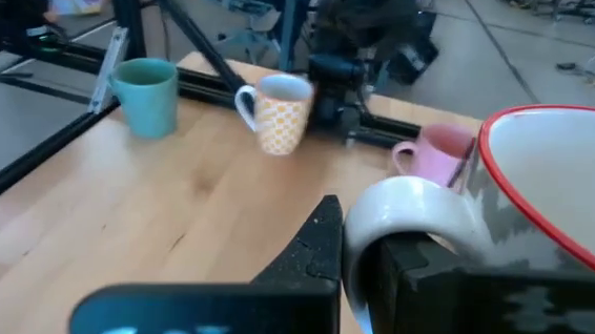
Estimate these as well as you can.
Prompt: Please report the distance between the lens and point 472,275. (Unit: millimetres) Answer in JSON.
Response: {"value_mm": 35}

Prompt: Distance from point 472,275 to point 569,36 in millimetres? Answer in JSON.
Response: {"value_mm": 5437}

Prompt: Farther one, point 569,36 or point 233,249? Answer in JSON.
Response: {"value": "point 569,36"}

Prompt: How far away does point 450,252 sit from the point where this was shot in millimetres? Answer in JSON.
Response: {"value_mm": 66}

